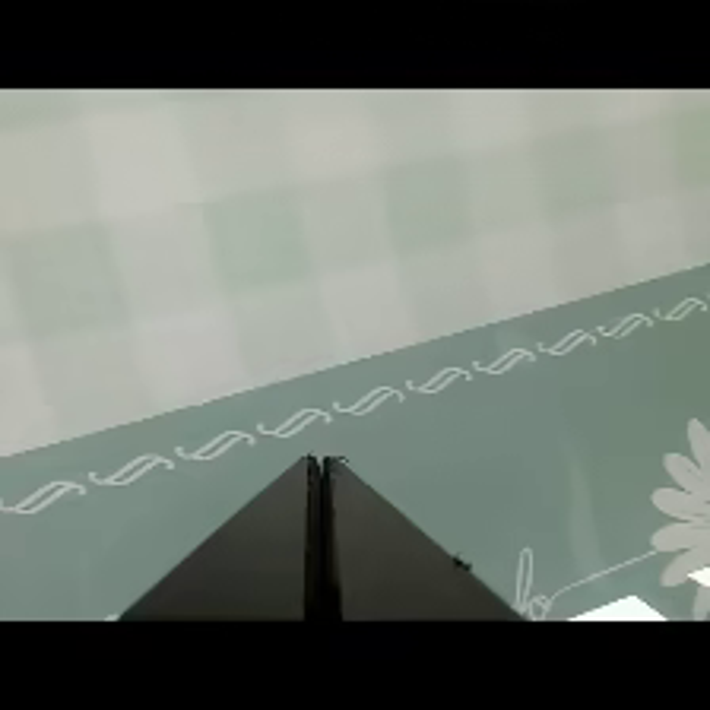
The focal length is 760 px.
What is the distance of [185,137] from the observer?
30.7cm

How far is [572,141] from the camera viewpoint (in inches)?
14.41

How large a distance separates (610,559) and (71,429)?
0.268 metres

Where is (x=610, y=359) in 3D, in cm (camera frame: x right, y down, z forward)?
(14.1, -0.4, 38.4)

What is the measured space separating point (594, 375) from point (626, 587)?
0.111m

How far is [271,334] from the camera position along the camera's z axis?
32.4 cm

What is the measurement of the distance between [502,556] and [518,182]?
17.8cm

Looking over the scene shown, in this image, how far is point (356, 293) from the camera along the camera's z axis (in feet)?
1.103

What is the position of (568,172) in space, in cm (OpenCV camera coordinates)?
(11.5, -9.4, 36.7)

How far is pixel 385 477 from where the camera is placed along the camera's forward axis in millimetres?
344

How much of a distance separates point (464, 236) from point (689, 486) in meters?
0.185

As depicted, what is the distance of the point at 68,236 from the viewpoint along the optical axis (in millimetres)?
295

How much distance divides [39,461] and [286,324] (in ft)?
0.372

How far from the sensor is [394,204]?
33.9 cm

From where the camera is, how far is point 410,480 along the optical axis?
348 mm

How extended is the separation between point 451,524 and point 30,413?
0.627 feet

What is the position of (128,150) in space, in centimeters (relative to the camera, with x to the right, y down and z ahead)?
(-8.0, -8.6, 30.0)

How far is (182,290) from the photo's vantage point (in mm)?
311
